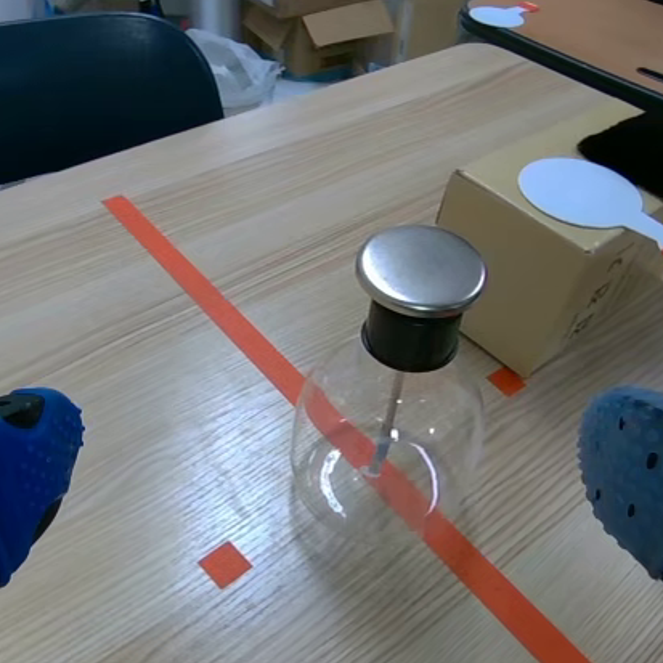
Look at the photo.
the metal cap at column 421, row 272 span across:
47 millimeters.
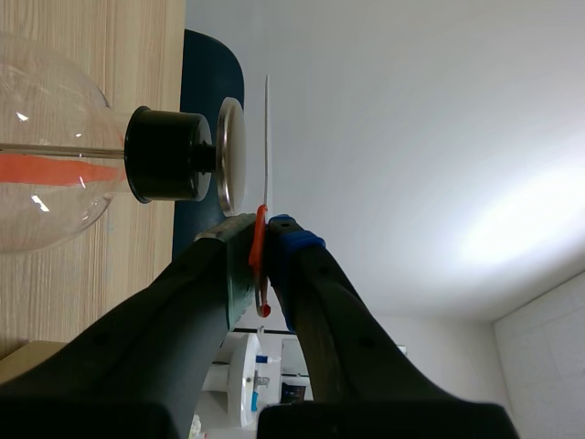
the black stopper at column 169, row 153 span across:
35 millimeters.
